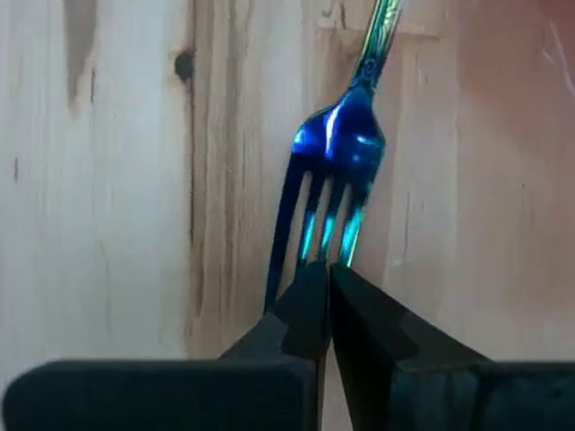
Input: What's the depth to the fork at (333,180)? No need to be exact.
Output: Maybe 11 cm.
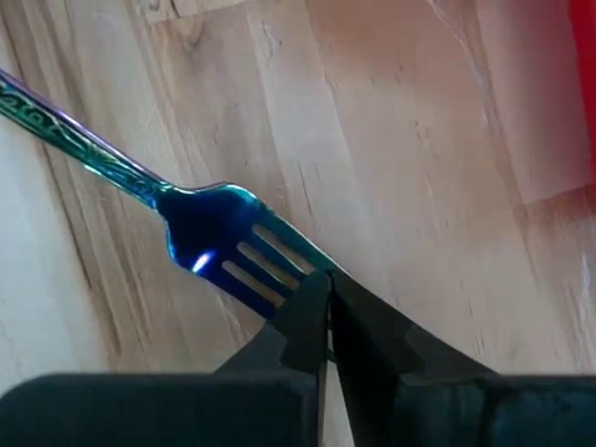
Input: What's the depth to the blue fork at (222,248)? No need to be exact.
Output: Maybe 11 cm.
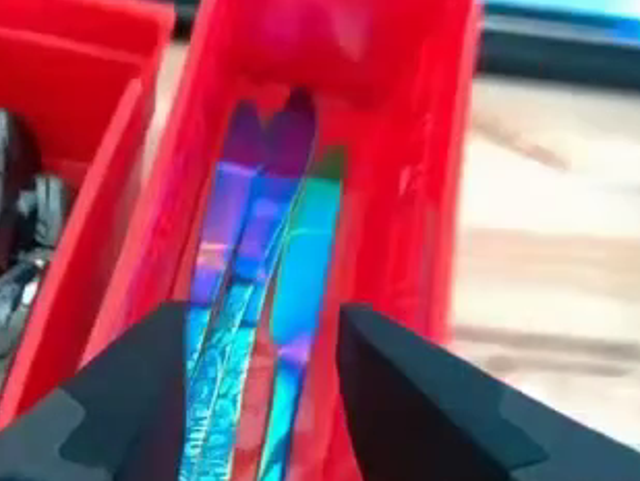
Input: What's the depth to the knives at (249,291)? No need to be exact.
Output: Maybe 29 cm.
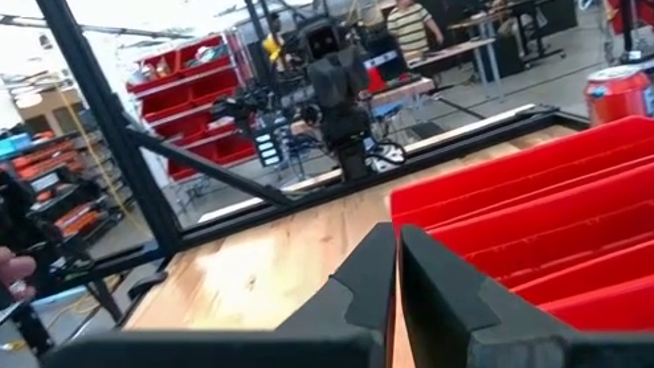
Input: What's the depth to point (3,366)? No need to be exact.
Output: Maybe 312 cm.
